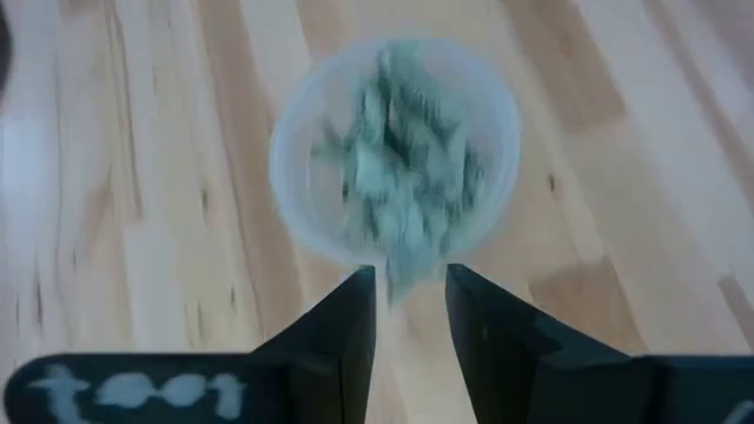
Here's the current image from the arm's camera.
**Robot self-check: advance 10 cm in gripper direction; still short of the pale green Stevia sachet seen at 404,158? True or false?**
false

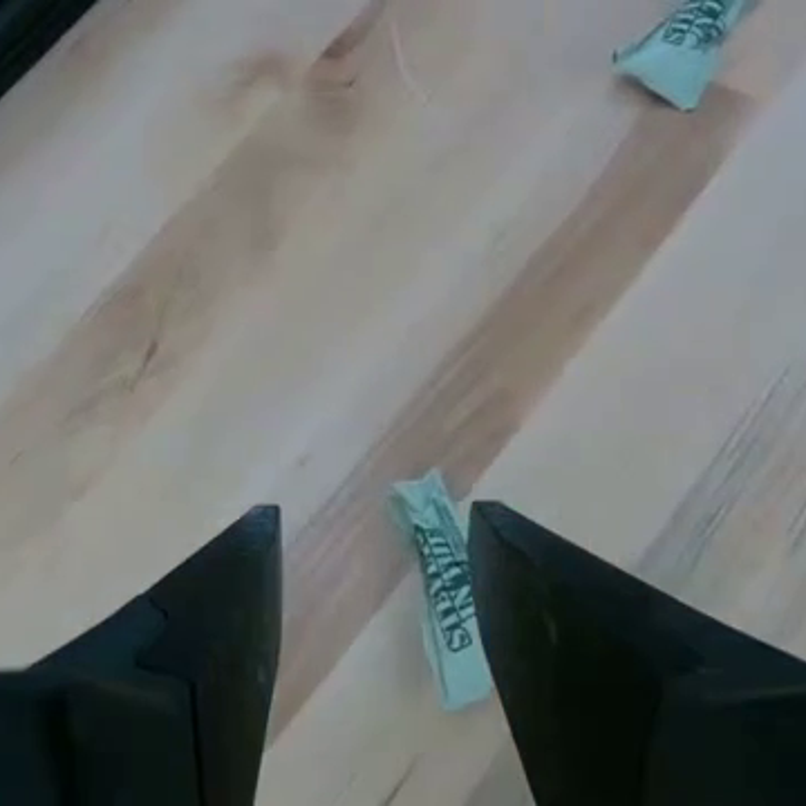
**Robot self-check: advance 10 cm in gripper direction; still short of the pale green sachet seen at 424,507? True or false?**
false

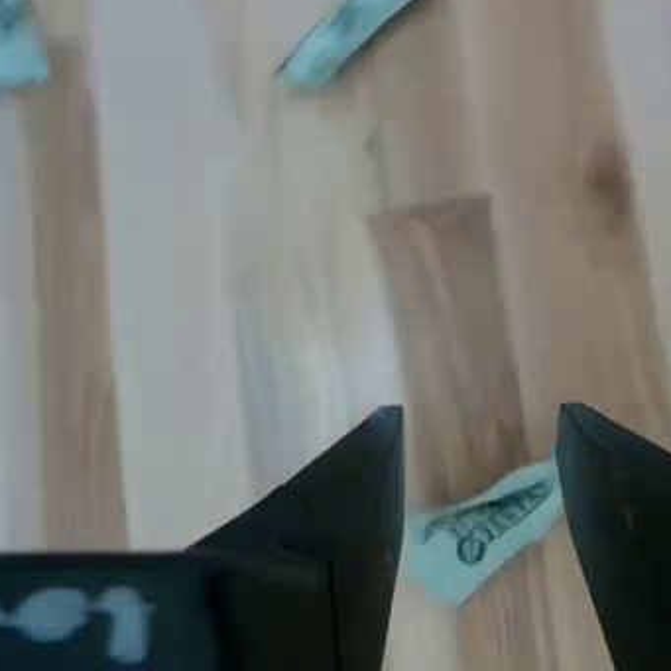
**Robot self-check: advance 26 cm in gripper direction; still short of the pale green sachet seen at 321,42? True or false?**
false

